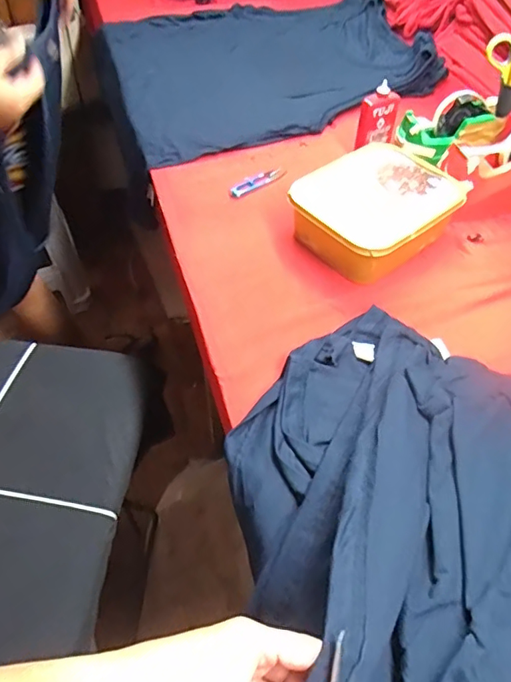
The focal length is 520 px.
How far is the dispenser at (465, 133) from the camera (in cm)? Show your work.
Edges: (395, 141), (495, 101)
True span: about 16.7 cm
Span in pixels = sqrt((495 - 395)^2 + (141 - 101)^2) = 108 px
Depth = focal length * true span / span in pixels = 520 * 16.7 / 108 = 80.4 cm
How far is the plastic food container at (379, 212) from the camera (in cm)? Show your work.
Edges: (415, 156), (330, 266)
True span: about 18.7 cm
Span in pixels = sqrt((415 - 330)^2 + (266 - 156)^2) = 139 px
Depth = focal length * true span / span in pixels = 520 * 18.7 / 139 = 70.0 cm
